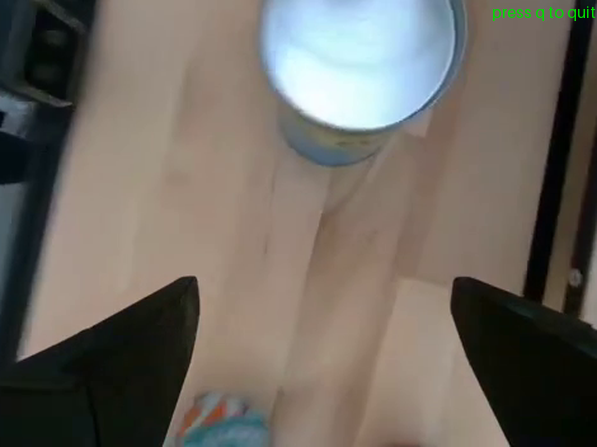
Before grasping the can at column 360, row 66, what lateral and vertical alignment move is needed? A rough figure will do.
1 centimetre right and 6 centimetres up.
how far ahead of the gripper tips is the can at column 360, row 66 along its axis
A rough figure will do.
4 centimetres.
